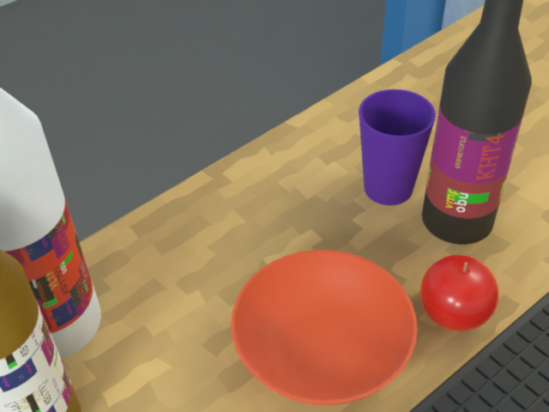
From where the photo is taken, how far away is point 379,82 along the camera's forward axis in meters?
0.98

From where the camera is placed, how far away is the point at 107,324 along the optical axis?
730 mm

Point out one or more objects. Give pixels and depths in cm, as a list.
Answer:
- cup (389, 152): 76.1 cm

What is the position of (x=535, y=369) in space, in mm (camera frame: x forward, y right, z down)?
(667, 229, 143)

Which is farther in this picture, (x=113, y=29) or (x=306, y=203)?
(x=113, y=29)

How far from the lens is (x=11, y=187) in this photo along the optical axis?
0.55m

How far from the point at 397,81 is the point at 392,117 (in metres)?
0.18

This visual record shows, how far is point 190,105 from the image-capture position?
91.44 inches

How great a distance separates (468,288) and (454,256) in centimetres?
4.0

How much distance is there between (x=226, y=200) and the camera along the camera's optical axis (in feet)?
2.76

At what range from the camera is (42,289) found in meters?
0.64

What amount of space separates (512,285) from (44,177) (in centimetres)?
45.5

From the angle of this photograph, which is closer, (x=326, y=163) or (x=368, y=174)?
(x=368, y=174)

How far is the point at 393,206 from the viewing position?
0.83 m

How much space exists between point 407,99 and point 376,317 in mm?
235

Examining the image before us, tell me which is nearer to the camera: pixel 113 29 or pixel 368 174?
pixel 368 174

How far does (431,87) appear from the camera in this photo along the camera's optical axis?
96.9cm

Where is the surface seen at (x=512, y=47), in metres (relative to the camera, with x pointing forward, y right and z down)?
(0.637, 0.199, -0.132)
